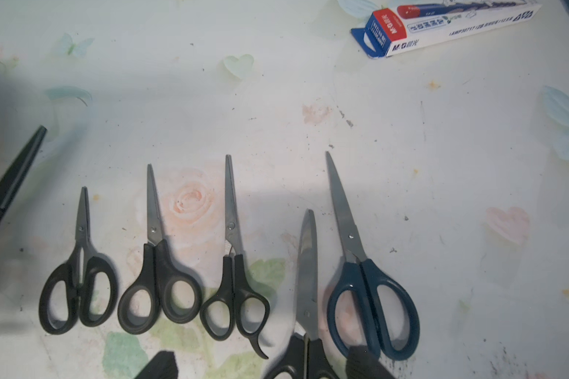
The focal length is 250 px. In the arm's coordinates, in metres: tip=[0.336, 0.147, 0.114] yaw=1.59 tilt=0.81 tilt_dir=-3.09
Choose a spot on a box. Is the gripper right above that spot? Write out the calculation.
Box: at (451, 17)
Going straight down, the gripper lands at: (258, 335)
Error right in the picture ≈ 0.214 m
Error up in the picture ≈ 0.303 m
Picture right, in the arm's axes = (cos(yaw), sin(yaw)) = (cos(1.59), sin(1.59)) = (-0.019, 1.000)
Picture up, in the arm's axes = (-sin(yaw), cos(yaw)) = (-1.000, -0.019)
Move = error right × picture right + error up × picture up = 0.214 × (-0.019, 1.000) + 0.303 × (-1.000, -0.019) = (-0.307, 0.208) m
Goal = tip + move = (0.336, 0.147) + (-0.307, 0.208) = (0.029, 0.355) m
Length of the move = √((-0.307)² + 0.208²) = 0.371 m
Lined up (within 0.02 m)? 0.371 ≥ 0.02, so no
